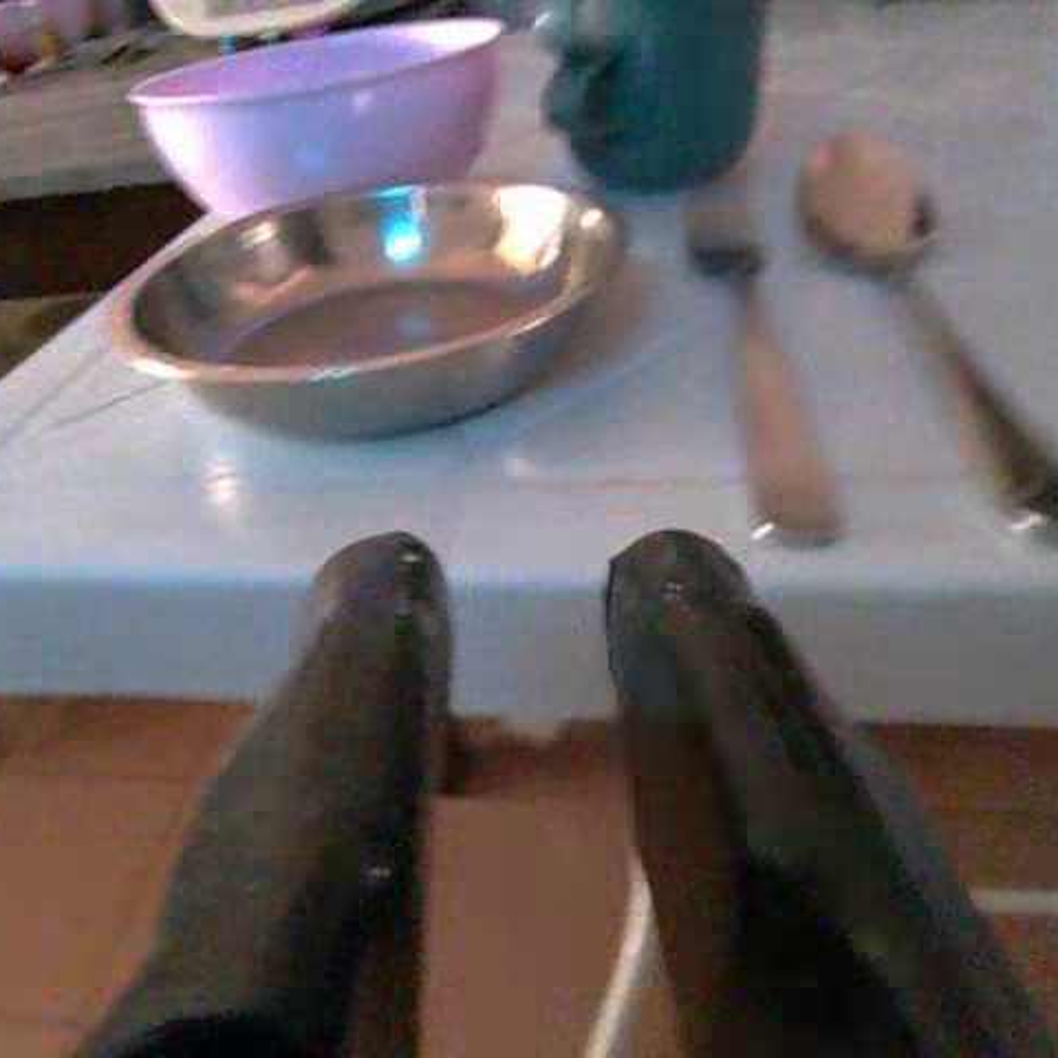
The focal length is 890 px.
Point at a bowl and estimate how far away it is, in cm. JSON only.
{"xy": [364, 109], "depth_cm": 28.4}
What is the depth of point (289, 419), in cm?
20.7
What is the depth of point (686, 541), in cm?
9.6
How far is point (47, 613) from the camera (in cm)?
19.4
